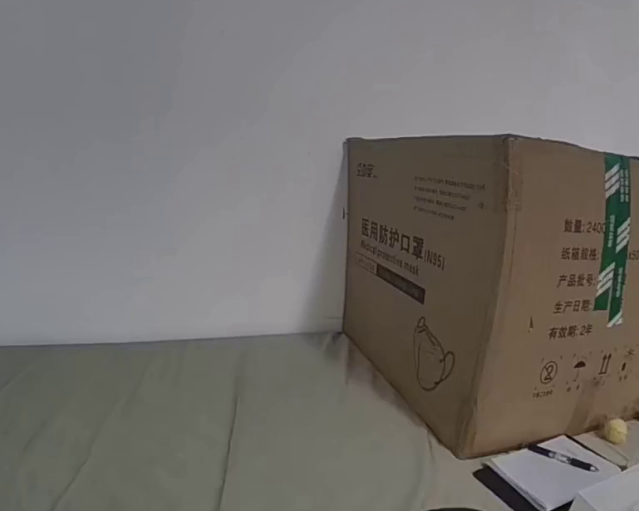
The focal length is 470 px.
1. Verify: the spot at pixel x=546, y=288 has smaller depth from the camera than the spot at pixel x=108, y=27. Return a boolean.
True
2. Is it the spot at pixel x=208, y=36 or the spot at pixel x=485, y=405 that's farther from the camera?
spot at pixel x=208, y=36
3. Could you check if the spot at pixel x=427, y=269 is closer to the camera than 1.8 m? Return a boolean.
True
